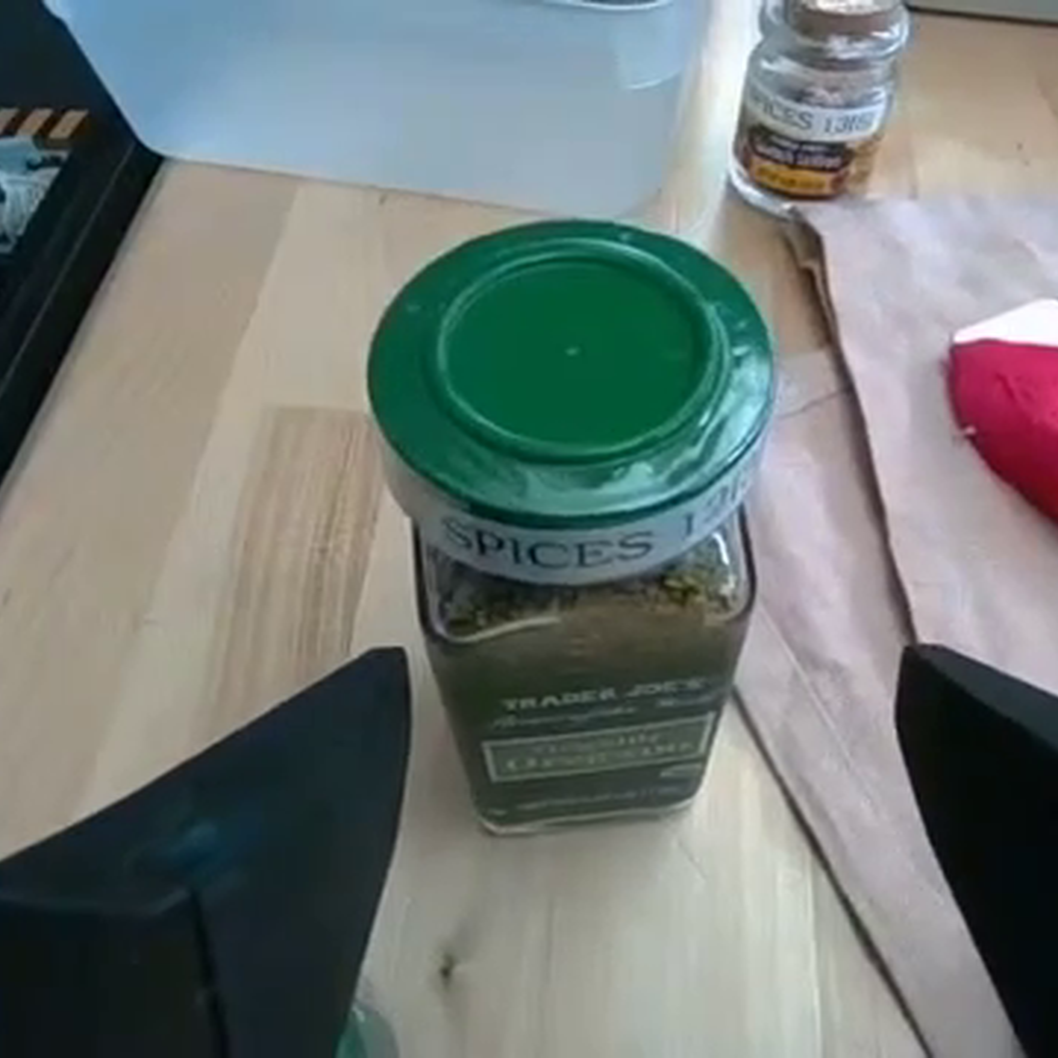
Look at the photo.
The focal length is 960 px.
Roughly where is the green-lidded jar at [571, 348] relative to the camera, in metres? Use x forward, y right, z down for the axes and give x, y, z.
(0.104, 0.001, -0.020)
